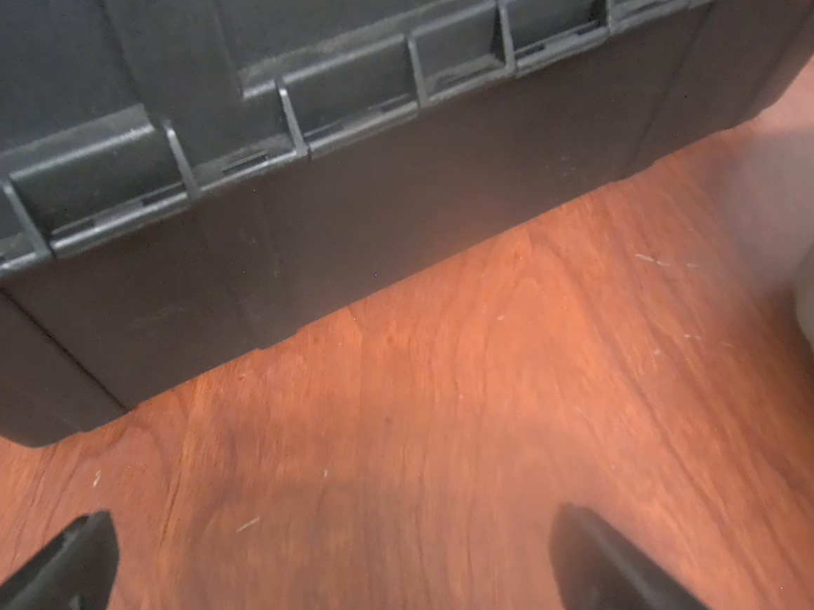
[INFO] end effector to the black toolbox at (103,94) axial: 0.035 meters
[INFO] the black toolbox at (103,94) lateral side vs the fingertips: Left
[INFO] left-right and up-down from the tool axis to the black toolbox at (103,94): Left: 0.047 meters / up: 0.073 meters
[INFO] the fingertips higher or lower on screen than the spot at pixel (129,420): Lower
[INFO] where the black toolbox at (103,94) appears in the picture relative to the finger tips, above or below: Above
